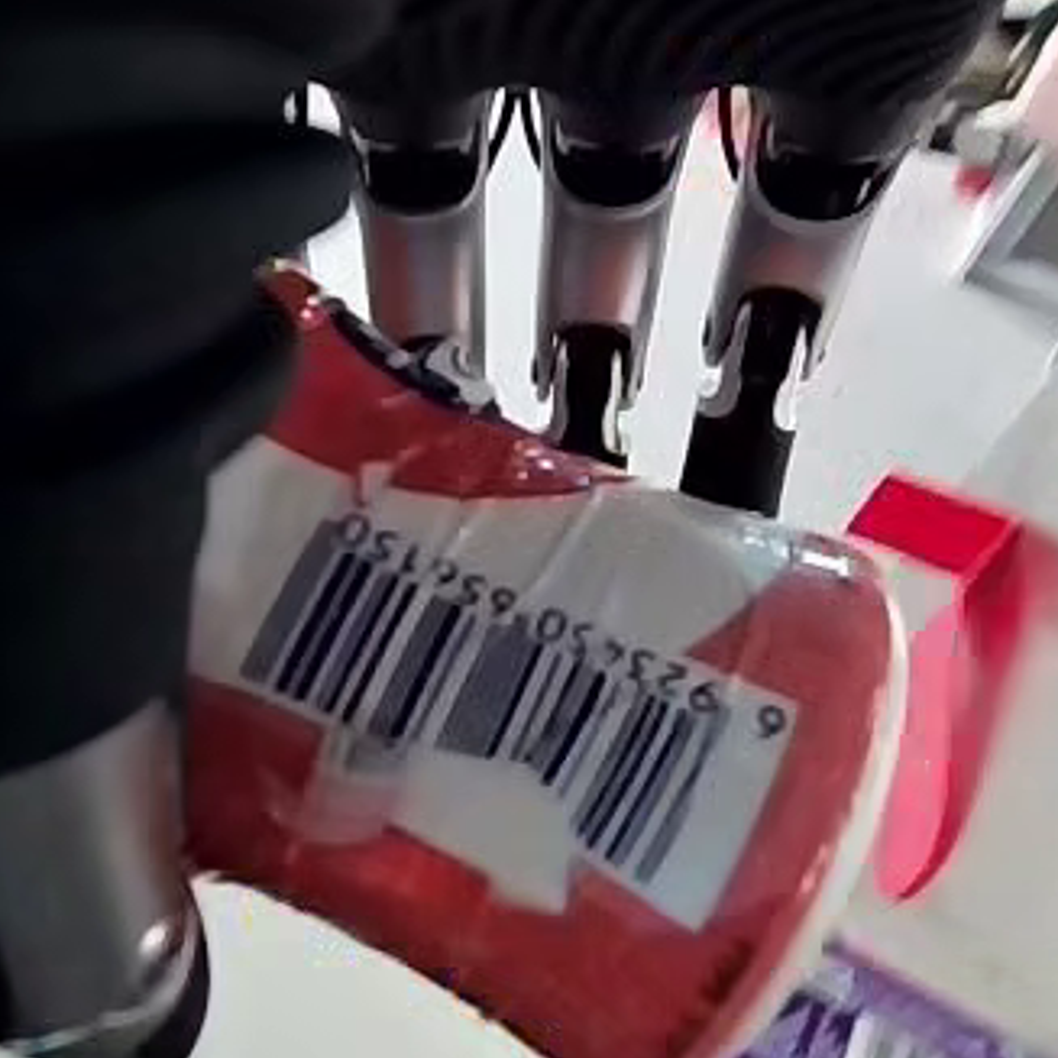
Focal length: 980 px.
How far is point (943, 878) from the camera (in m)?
0.37
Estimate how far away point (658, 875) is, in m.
0.09
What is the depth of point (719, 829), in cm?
8.9
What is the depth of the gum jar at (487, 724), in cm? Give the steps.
Actual size: about 5.3 cm
Opposite edges: (377, 947), (611, 474)
Apparent size = sqrt((611 - 377)^2 + (947 - 474)^2) = 528 px
Distance = focal length * actual size / apparent size = 980 * 5.3 / 528 = 9.8 cm
